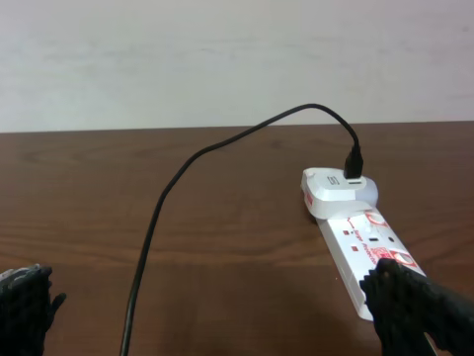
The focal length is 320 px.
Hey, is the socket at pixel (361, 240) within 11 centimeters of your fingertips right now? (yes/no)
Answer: No.
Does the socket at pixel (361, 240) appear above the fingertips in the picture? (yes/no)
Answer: Yes.
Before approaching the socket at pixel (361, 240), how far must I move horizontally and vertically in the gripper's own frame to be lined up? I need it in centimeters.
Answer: 15.0 centimeters right / 11.0 centimeters down.
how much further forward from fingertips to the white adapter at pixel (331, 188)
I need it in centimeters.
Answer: Approx. 21.8 centimeters.
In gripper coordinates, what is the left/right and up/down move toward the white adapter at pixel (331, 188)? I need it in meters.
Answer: 0.128 meters right / 0.074 meters down.
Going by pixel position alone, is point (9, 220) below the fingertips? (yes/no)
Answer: No.
